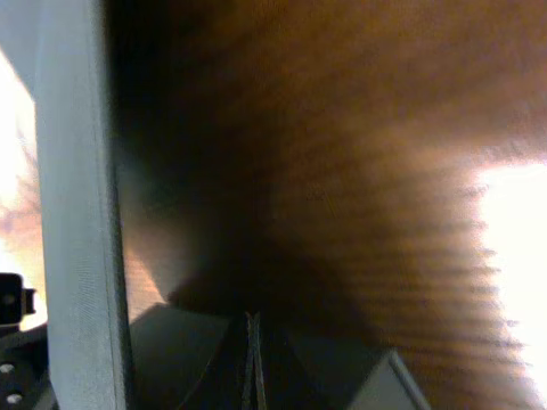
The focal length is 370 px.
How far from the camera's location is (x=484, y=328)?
108 millimetres

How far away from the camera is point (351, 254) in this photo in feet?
0.414

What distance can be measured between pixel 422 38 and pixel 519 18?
0.017 meters

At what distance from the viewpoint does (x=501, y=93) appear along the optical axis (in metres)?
0.078

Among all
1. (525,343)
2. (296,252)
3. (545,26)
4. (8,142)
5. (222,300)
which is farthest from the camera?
(8,142)

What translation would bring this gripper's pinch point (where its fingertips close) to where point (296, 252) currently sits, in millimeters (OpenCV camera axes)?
(15, -16, 49)

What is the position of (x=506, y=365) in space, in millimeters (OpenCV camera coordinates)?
(66, 46, 110)

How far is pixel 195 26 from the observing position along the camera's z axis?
119 millimetres

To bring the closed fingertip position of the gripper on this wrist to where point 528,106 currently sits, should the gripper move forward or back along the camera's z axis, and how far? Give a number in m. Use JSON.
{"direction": "back", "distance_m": 0.019}

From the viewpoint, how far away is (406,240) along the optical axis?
11.0cm

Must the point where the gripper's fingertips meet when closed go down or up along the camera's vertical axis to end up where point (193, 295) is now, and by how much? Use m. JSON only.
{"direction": "down", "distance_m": 0.022}

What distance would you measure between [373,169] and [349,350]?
0.076 m

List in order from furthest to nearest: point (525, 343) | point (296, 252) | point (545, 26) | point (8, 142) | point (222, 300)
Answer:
point (8, 142)
point (222, 300)
point (296, 252)
point (525, 343)
point (545, 26)

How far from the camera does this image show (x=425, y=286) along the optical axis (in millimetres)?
114

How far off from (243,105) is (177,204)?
0.260 ft

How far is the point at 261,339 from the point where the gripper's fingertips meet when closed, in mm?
19

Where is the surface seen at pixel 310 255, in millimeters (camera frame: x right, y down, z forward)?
(14, 19, 140)

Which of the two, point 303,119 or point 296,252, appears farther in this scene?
point 296,252

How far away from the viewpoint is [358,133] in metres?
0.102

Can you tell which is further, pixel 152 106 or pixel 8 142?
pixel 8 142

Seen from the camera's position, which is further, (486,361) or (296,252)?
(296,252)

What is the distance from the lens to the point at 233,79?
0.120 meters

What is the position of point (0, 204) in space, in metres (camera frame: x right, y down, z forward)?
(-0.417, -0.001, 0.534)

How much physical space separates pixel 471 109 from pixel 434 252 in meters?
0.041

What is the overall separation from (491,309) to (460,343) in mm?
19

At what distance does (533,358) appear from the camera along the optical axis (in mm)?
103

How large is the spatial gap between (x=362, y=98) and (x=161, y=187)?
0.122m
